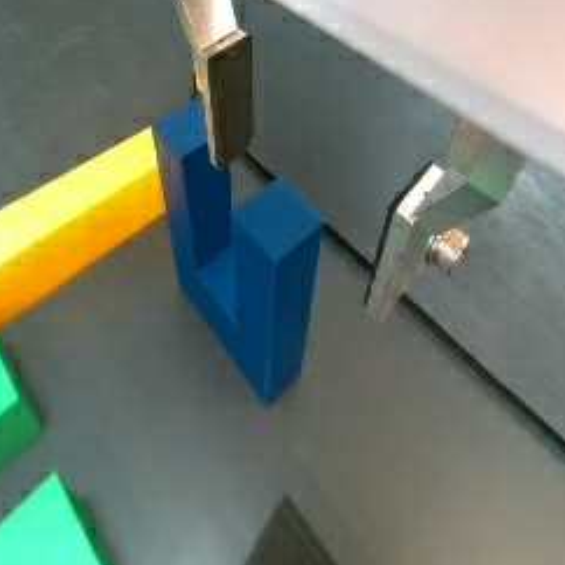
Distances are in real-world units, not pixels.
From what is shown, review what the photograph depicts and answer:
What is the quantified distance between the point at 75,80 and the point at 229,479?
0.930 feet

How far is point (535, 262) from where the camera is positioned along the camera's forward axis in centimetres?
23.2

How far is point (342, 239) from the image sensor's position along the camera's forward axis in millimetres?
303

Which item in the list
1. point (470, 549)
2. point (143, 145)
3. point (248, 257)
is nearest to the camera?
point (248, 257)

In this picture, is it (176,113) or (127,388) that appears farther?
(127,388)

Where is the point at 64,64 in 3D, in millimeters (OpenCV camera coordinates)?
(-186, -140, 307)

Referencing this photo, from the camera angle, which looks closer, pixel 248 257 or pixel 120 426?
pixel 248 257

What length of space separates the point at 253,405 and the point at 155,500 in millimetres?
68

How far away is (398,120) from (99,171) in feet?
0.739

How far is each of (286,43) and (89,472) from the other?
0.959ft

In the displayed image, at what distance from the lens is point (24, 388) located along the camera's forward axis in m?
0.220

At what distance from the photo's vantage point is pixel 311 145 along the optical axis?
31.3cm

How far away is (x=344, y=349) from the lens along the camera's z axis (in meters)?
0.251

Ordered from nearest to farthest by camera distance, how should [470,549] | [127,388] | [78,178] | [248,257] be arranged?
[248,257]
[470,549]
[127,388]
[78,178]

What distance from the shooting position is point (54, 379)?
0.224 m

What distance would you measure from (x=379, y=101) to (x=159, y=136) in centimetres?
17.4

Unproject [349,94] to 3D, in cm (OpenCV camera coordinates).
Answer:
(5.4, -11.4, 29.6)

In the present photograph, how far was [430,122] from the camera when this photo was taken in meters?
0.264

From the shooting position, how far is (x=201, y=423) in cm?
21.7

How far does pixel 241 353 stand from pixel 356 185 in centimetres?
14.1

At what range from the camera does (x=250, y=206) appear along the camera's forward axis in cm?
16.6

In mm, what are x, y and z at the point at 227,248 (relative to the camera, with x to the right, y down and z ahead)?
(-36, -17, 240)

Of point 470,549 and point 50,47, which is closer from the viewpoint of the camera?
point 470,549
